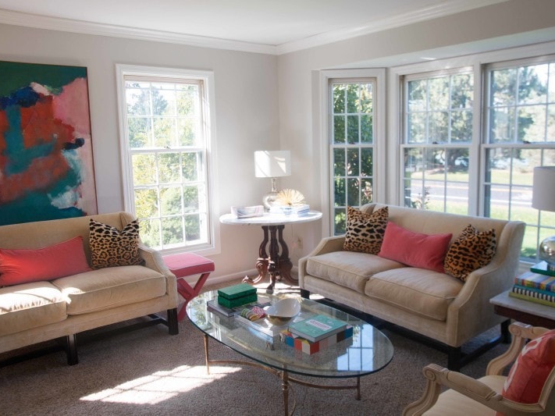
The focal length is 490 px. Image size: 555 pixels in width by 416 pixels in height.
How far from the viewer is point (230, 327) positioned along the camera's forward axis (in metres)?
2.84

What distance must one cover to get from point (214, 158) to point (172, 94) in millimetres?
748

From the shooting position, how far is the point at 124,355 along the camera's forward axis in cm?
351

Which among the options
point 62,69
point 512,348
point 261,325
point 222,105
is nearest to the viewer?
point 512,348

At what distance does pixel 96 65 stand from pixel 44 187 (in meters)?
1.15

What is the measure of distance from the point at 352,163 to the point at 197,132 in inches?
64.3

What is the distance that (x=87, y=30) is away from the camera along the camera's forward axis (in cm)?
422

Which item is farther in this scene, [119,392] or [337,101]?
[337,101]

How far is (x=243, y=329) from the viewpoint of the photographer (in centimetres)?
278

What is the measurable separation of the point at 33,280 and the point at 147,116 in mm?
1867

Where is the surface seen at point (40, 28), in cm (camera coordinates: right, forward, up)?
(-191, 401, 145)

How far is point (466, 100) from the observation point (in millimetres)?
4323

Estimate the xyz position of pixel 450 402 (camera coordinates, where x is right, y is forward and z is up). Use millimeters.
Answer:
(692, 1954, -776)

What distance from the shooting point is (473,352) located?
324cm

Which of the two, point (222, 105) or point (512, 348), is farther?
point (222, 105)

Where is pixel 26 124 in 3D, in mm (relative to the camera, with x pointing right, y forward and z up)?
(-2035, 4014, 677)

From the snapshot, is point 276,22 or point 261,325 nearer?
point 261,325

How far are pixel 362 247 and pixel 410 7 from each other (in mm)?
1953

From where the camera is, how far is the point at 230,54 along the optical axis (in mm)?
5082

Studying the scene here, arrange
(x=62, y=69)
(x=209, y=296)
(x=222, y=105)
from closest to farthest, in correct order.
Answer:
(x=209, y=296) → (x=62, y=69) → (x=222, y=105)

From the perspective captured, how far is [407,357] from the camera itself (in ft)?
10.8

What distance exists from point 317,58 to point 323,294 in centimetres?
242

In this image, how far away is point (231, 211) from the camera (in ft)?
16.9
